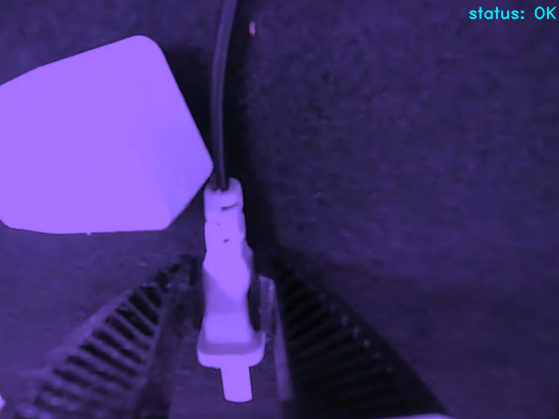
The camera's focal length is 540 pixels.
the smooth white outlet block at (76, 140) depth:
92 millimeters
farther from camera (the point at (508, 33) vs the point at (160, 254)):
the point at (160, 254)
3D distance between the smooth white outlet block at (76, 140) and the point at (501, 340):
102 millimeters
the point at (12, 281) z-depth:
155 millimeters
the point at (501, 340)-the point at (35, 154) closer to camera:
the point at (35, 154)
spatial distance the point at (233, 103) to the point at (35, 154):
39 millimeters
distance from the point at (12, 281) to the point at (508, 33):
142 millimeters
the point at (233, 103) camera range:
105 millimeters
